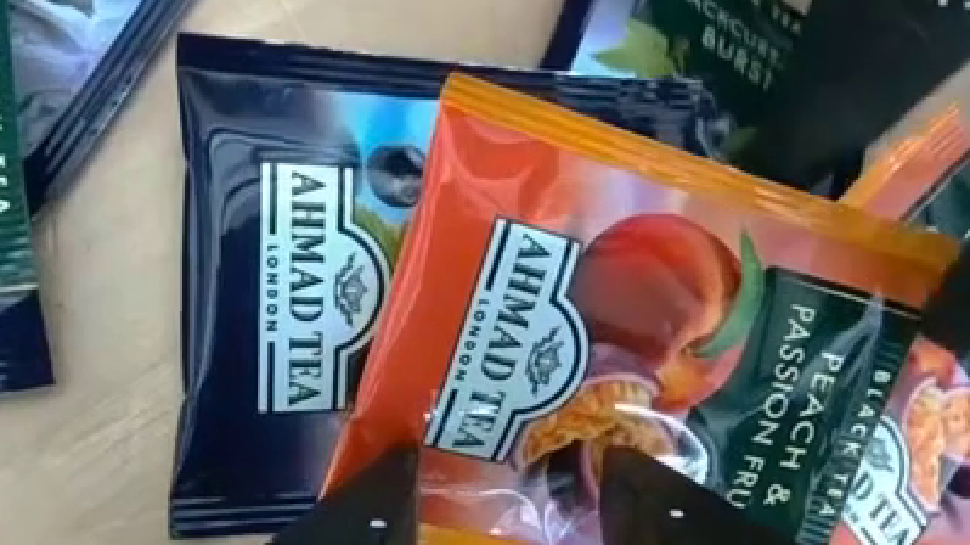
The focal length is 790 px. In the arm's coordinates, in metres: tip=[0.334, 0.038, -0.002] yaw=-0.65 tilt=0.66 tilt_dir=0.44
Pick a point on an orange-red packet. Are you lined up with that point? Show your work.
Orange-red packet: at (650, 305)
Where the gripper would land if lowered vertically: (501, 467)
Error right in the image ≈ 0.016 m
Error up in the image ≈ 0.021 m
Image right, in the arm's axes = (cos(yaw), sin(yaw)) = (cos(-0.65), sin(-0.65)) = (0.796, -0.605)
Image up, in the arm's axes = (-sin(yaw), cos(yaw)) = (0.605, 0.796)
Move = error right × image right + error up × image up = 0.016 × (0.796, -0.605) + 0.021 × (0.605, 0.796) = (0.025, 0.007) m
Goal = tip + move = (0.334, 0.038) + (0.025, 0.007) = (0.359, 0.045) m
Distance to move = √(0.025² + 0.007²) = 0.026 m
Lined up (within 0.02 m)? 0.026 ≥ 0.02, so no
